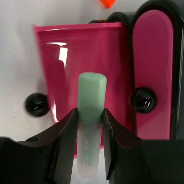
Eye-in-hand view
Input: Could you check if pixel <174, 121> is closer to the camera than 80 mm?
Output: no
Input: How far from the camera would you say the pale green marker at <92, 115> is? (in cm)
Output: 13.2 cm
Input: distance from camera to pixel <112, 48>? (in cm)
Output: 20.4 cm
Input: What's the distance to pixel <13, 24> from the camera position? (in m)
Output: 0.217 m
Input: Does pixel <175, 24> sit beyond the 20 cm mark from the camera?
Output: no
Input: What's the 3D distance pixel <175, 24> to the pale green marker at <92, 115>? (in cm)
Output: 10.7 cm
